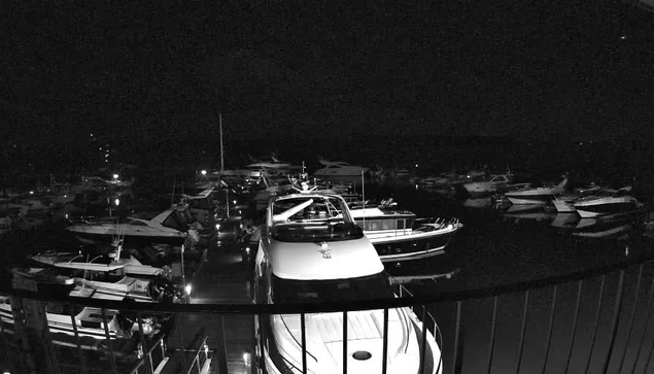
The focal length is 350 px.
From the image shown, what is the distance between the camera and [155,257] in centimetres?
1755

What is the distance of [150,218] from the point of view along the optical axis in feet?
65.2

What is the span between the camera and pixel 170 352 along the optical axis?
7.18 meters

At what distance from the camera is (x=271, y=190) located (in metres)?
29.0

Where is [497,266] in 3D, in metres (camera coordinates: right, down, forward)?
(9.56, 4.44, 19.39)

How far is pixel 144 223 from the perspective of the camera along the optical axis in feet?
61.2

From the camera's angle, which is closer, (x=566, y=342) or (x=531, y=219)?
(x=566, y=342)

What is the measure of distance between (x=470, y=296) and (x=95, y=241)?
22.0 m

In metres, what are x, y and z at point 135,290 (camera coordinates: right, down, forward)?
(-6.27, 3.37, 11.34)

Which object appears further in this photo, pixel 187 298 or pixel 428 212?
pixel 428 212

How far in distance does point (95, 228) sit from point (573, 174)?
198 feet

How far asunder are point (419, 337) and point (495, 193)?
40.5m

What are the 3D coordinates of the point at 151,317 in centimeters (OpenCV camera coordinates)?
(-515, 385, 1020)

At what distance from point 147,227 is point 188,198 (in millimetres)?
8675

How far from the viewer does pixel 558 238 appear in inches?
958

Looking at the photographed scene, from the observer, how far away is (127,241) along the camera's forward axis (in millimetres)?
18250

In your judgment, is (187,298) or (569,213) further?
(569,213)

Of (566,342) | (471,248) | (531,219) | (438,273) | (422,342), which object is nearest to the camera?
(422,342)

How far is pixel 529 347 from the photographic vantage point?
11711 millimetres

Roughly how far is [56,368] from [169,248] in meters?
17.2

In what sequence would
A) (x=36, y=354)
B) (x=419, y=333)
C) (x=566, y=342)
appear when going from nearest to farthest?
(x=36, y=354)
(x=419, y=333)
(x=566, y=342)

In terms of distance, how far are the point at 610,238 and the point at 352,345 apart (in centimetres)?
2762

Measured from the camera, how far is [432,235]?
55.9 feet
